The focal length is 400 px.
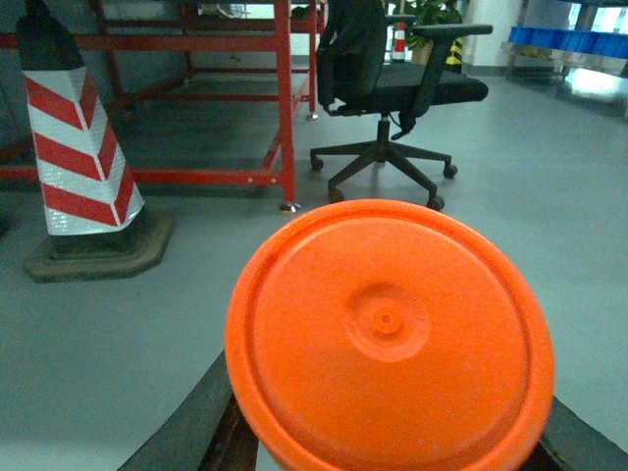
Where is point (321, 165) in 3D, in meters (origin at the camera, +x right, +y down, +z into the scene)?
(-0.003, -0.368, 1.837)

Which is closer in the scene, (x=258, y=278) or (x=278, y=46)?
(x=258, y=278)

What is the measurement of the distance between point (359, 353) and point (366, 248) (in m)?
0.017

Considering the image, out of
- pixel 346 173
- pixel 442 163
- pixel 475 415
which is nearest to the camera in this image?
pixel 475 415

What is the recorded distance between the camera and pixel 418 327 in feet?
0.211

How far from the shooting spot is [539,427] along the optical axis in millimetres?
62

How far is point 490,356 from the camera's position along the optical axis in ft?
0.206

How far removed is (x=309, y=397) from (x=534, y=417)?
3.5 cm

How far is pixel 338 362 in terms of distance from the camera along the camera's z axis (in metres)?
0.063

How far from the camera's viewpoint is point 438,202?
57.57 inches

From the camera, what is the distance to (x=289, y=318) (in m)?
0.064

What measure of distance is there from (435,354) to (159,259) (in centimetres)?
121.6

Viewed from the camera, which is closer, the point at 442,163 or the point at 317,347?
the point at 317,347

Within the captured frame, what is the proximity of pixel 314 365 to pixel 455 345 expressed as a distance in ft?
0.075

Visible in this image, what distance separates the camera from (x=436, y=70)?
1.261 metres

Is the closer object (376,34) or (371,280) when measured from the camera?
(371,280)

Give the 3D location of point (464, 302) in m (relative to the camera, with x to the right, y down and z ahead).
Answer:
(0.023, 0.009, 0.064)

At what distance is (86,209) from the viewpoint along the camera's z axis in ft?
3.582

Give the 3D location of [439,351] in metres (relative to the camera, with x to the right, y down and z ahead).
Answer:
(0.019, 0.017, 0.064)

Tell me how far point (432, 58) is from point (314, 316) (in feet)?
4.543

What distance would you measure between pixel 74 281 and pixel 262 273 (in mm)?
1238

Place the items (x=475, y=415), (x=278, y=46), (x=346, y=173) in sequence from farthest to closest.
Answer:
1. (x=346, y=173)
2. (x=278, y=46)
3. (x=475, y=415)

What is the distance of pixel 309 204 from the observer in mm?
1531
